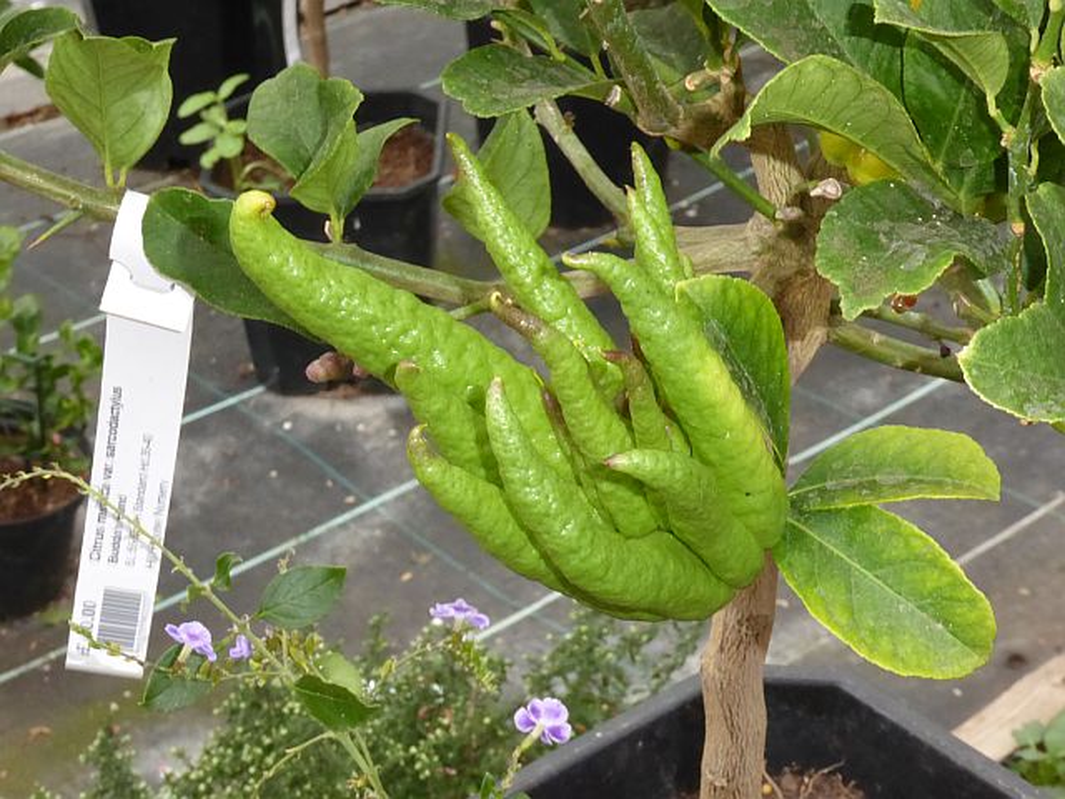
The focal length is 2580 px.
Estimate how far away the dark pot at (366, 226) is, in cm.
164.2
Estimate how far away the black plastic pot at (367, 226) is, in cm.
164.2
